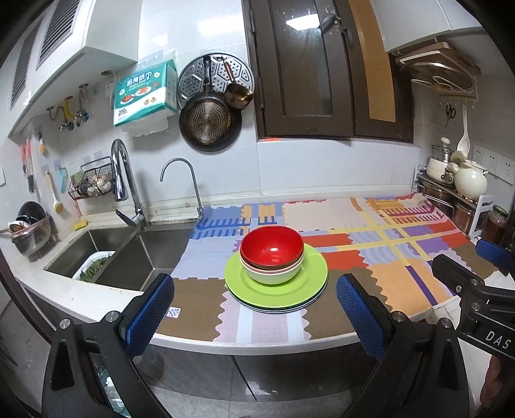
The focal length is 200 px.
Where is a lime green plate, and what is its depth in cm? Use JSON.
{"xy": [301, 288], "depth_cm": 36.0}
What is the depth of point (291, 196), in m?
0.754
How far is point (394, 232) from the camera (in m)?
0.511
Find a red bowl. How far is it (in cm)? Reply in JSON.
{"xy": [272, 247], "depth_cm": 42.0}
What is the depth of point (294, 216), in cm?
66.7
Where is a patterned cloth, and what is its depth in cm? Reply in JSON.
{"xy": [387, 241], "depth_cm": 47.6}
